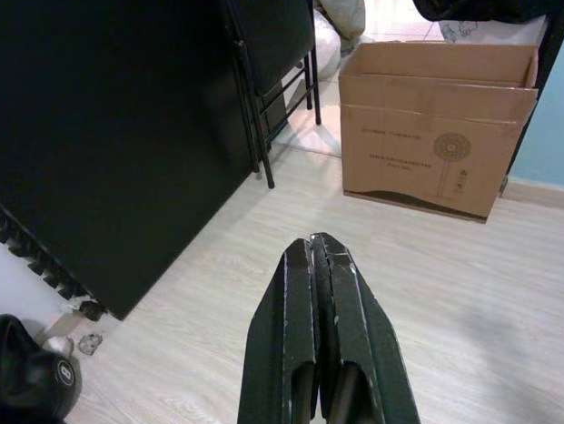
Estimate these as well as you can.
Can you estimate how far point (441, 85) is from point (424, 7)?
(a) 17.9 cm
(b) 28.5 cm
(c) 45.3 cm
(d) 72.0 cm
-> (c) 45.3 cm
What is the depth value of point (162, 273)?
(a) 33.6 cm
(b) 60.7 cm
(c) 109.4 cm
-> (c) 109.4 cm
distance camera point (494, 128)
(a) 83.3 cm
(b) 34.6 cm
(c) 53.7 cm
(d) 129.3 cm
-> (a) 83.3 cm
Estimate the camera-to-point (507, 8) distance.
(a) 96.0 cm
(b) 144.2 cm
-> (a) 96.0 cm
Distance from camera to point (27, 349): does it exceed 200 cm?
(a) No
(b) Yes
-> (a) No
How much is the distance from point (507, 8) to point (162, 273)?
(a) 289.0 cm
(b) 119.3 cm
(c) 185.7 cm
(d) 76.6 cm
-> (b) 119.3 cm
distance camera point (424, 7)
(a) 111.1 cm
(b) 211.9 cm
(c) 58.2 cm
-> (a) 111.1 cm
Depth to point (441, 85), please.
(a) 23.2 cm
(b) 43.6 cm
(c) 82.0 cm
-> (c) 82.0 cm
